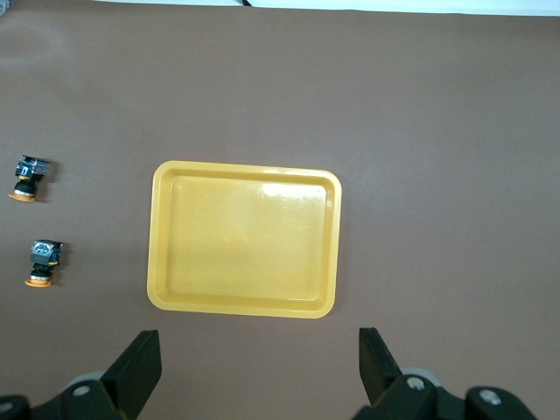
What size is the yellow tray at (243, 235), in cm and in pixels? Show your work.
Actual size ≈ 32.7 cm
Edge pixels: (150, 234), (336, 245)
Size in the image = √((336 − 150)² + (245 − 234)²) = 186 px
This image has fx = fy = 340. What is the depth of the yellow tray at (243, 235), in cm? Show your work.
Distance = focal length × actual size ÷ size in the image = 340 × 32.7 ÷ 186 = 59.8 cm
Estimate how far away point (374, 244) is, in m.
0.62
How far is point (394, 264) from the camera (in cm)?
62.3
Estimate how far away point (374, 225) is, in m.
0.62
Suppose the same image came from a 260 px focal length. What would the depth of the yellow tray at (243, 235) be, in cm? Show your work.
Distance = focal length × actual size ÷ size in the image = 260 × 32.7 ÷ 186 = 45.7 cm
